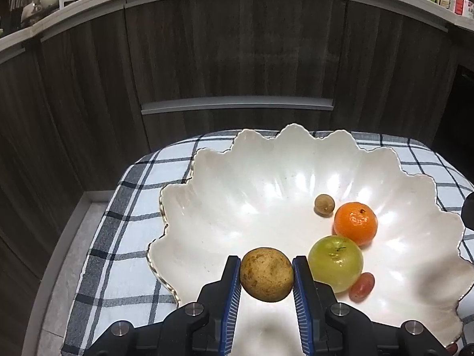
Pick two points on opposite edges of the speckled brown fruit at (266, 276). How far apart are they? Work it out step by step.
Actual size ≈ 2.5 cm
Endpoints: (266, 247), (266, 301)
Size in the image = 301 − 247 = 54 px
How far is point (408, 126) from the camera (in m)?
0.728
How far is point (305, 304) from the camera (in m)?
0.083
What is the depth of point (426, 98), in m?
0.649
